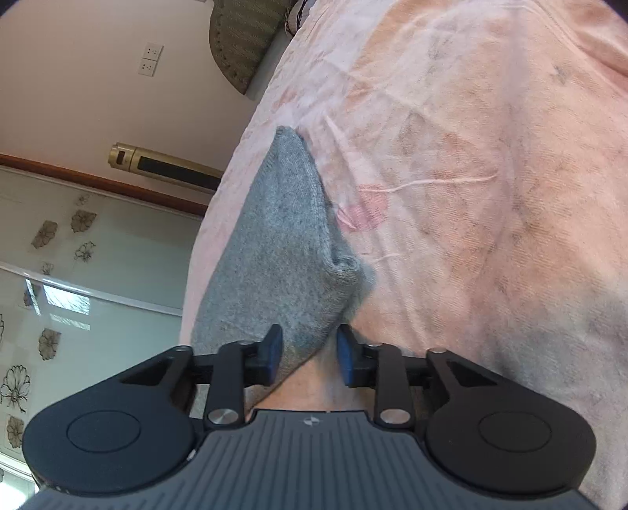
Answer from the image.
Question: From where this photo was taken, how far away is pixel (185, 316)? Tell me briefly.
Answer: Depth: 75.8 centimeters.

Question: how far behind pixel (258, 372), depth-wise, is pixel (300, 326)? Tell me briefly.
Answer: 6.3 centimeters.

Question: Need to know the nearer one: pixel (117, 87) or pixel (386, 175). Tell me briefly.
Answer: That would be pixel (386, 175).

Question: Compute the norm of the vector from pixel (117, 87) to pixel (185, 316). Tell me briefly.
Answer: Around 125.4 centimeters.

Question: Identify the one closer to the camera: pixel (103, 294) or pixel (373, 157). Tell me briefly.
Answer: Pixel (373, 157), it seems.

